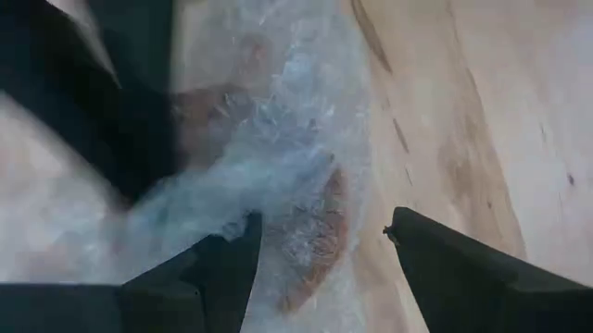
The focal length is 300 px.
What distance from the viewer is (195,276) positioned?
2.34 inches

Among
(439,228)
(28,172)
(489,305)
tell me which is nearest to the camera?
(489,305)

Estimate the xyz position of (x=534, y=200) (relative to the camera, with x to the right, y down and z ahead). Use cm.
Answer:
(17.2, 2.4, 21.6)

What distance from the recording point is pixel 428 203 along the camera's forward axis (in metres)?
0.213

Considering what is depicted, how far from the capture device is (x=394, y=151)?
0.213 m

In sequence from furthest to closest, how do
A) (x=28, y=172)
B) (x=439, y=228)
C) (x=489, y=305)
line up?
(x=28, y=172)
(x=439, y=228)
(x=489, y=305)

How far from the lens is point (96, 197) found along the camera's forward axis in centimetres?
20.4

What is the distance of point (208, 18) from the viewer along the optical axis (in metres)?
0.201

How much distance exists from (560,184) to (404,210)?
0.192 meters

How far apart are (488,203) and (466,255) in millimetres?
178

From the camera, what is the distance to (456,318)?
71 millimetres

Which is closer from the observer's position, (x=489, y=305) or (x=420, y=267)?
(x=489, y=305)

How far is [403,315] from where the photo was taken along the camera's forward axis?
212mm

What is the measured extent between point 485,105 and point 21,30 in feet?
0.810

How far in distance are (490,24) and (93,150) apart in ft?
0.850

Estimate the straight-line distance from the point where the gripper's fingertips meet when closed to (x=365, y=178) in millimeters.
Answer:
109

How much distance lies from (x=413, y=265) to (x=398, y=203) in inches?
5.05

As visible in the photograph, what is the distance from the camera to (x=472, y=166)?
0.704 ft

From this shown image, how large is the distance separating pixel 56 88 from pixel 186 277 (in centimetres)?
5.1

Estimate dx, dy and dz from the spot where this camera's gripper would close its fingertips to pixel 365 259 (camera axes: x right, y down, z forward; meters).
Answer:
(0.038, 0.046, 0.102)

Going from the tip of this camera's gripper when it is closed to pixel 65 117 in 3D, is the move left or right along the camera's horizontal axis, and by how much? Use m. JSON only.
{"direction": "left", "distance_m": 0.063}

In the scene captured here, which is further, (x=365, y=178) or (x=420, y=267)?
(x=365, y=178)

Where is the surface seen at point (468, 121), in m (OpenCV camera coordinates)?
(0.123, -0.033, 0.215)

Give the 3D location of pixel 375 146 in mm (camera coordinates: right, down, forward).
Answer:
(55, -15, 212)

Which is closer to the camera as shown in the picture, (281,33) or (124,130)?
(124,130)

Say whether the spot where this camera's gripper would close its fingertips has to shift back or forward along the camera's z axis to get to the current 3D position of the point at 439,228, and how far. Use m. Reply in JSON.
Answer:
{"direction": "back", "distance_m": 0.023}

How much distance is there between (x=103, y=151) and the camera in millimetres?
71
